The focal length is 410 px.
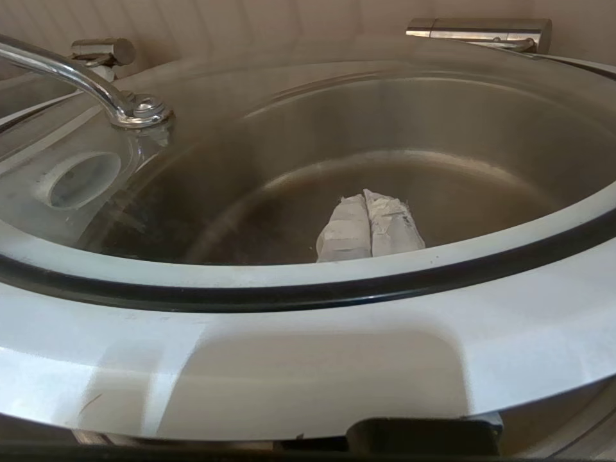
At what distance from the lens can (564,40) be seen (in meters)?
0.305

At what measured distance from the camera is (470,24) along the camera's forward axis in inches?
13.09

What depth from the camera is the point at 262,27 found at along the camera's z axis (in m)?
0.465

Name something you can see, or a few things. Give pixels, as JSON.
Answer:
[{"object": "lid", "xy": [563, 282]}]

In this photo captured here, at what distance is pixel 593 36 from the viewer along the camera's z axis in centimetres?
28.9

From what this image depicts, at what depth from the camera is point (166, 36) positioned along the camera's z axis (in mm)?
567
